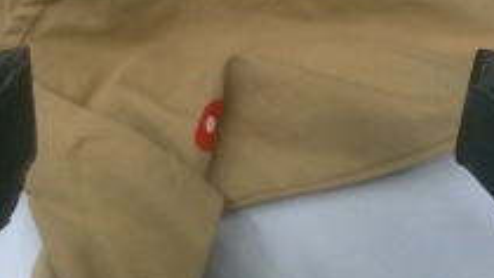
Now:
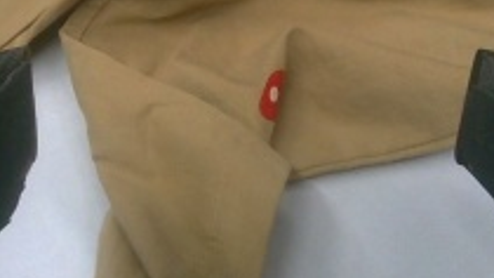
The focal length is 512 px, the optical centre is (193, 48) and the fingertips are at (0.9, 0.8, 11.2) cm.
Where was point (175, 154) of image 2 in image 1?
[108, 190]
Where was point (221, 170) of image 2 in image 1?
[153, 205]
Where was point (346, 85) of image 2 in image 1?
[284, 113]
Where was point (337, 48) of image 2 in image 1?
[276, 75]
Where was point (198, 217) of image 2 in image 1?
[129, 255]
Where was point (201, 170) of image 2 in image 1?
[132, 206]
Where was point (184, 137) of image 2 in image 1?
[116, 171]
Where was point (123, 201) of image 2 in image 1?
[55, 240]
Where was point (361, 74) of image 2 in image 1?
[299, 101]
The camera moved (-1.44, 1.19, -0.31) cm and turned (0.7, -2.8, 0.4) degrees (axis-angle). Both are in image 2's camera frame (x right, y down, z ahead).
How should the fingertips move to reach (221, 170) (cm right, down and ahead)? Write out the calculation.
In image 1: (153, 205)
Lens distortion: small
With the camera's turn undone = (153, 205) rotated by (-0.7, 2.8, -0.4) degrees = (179, 212)
Shift in x = 179 - 221 = -42 px
Pixels from centre = 179 - 193 = -14 px
Depth = (focal length × move right - pixels from centre × move ahead) / shift = (512 × (-1.44) - (-14) × (-0.31)) / (-42) = (-737.28 - 4.34) / (-42) = -741.62 / (-42) = 17.7 cm
Right of the camera = (x - centre x) × depth / focal length = (221 - 193) × 17.7 / 512 = 1.0 cm
Down from the camera = (y - centre y) × depth / focal length = (170 - 48) × 17.7 / 512 = 4.2 cm
Offset = (right, down, depth) - fingertips = (1.0, 4.2, 17.7) - (0.9, 0.8, 11.2) = (0.1, 3.4, 6.5) cm
If I closed now, would that point be between the fingertips? no
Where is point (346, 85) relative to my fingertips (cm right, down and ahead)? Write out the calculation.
In image 1: (284, 113)
Lens distortion: small
With the camera's turn undone = (284, 113) rotated by (-0.7, 2.8, -0.4) degrees = (311, 119)
Shift in x = 311 - 346 = -35 px
Pixels from centre = 311 - 193 = 118 px
Depth = (focal length × move right - pixels from centre × move ahead) / shift = (512 × (-1.44) - 118 × (-0.31)) / (-35) = (-737.28 - (-36.58)) / (-35) = -700.7 / (-35) = 20.0 cm
Right of the camera = (x - centre x) × depth / focal length = (346 - 193) × 20.0 / 512 = 6.0 cm
Down from the camera = (y - centre y) × depth / focal length = (85 - 48) × 20.0 / 512 = 1.4 cm
Offset = (right, down, depth) - fingertips = (6.0, 1.4, 20.0) - (0.9, 0.8, 11.2) = (5.1, 0.6, 8.8) cm
If I closed now, would that point be between the fingertips? no
